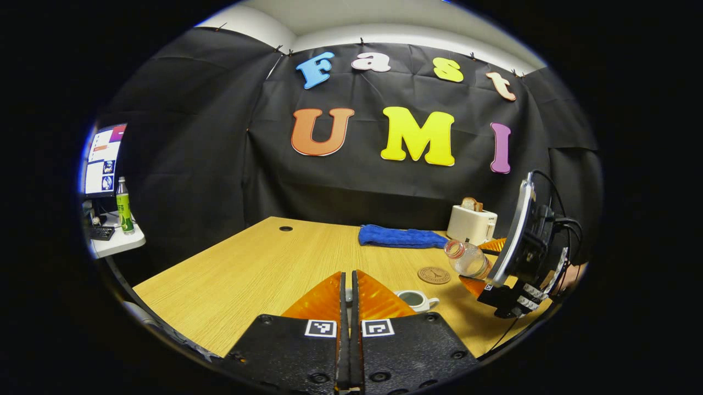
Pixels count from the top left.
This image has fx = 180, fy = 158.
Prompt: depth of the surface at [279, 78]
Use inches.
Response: It's 29.0 inches away.

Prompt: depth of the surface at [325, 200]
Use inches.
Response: It's 30.3 inches away.

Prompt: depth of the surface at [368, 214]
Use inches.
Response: It's 29.7 inches away.

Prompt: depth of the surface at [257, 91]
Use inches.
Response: It's 27.8 inches away.

